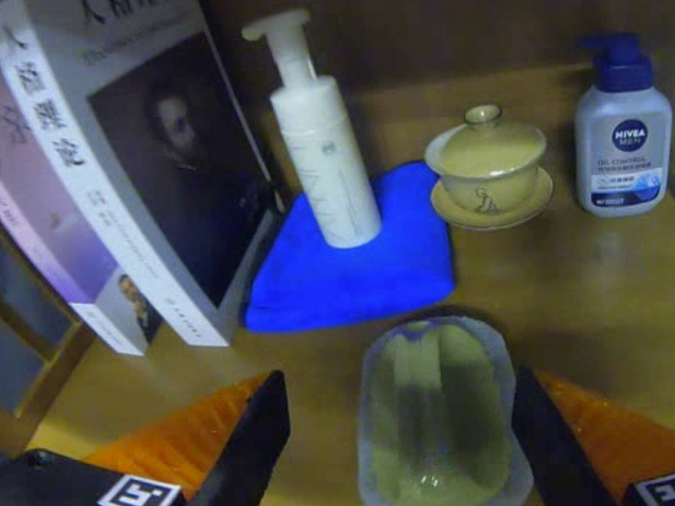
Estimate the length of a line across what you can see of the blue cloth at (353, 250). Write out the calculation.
Actual size ≈ 13.2 cm
Edge pixels: (258, 273), (446, 228)
Size in pixels = √((446 − 258)² + (273 − 228)²) = 193 px
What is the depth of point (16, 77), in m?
0.170
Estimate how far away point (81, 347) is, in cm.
28.9
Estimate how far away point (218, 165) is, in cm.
31.5
